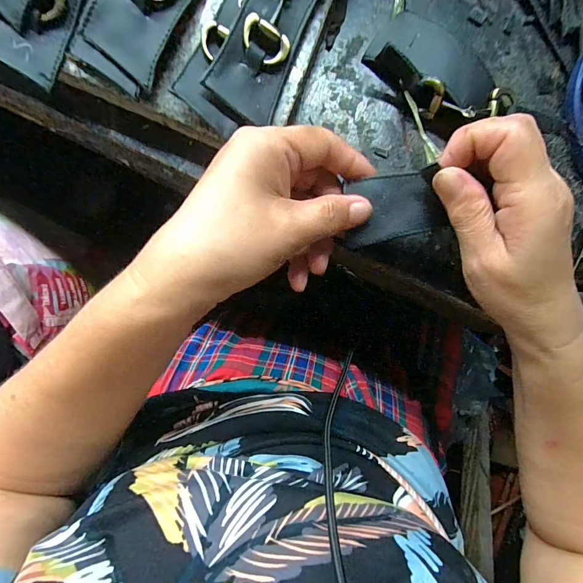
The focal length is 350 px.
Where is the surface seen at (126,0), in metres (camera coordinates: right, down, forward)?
(-0.084, -0.150, 0.201)

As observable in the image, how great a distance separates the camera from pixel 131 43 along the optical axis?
0.203 meters

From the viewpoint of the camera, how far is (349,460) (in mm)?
245

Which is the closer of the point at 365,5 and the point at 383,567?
the point at 383,567

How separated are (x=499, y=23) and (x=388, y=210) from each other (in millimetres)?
161

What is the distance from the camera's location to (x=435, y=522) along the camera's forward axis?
0.254 metres

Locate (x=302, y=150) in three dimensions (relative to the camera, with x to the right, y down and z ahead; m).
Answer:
(0.007, -0.069, 0.180)

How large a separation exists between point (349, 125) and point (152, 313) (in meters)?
0.172

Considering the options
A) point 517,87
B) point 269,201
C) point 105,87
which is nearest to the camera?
point 269,201

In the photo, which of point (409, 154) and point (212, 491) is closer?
point (212, 491)

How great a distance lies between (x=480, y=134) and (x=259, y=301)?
0.279 meters

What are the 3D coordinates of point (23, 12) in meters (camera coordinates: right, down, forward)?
(-0.137, -0.142, 0.202)

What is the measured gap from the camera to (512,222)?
6.65 inches

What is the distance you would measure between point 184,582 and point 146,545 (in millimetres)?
27

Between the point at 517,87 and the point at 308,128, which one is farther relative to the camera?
the point at 517,87

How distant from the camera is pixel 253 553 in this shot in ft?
0.573

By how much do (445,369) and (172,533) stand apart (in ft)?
1.231

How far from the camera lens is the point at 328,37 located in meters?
0.236

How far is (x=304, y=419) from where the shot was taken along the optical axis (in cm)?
25.0

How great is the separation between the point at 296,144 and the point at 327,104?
0.266ft

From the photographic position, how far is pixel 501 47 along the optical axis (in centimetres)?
23.9

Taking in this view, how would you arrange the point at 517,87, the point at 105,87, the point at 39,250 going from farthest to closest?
1. the point at 39,250
2. the point at 517,87
3. the point at 105,87

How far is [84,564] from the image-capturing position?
155 millimetres
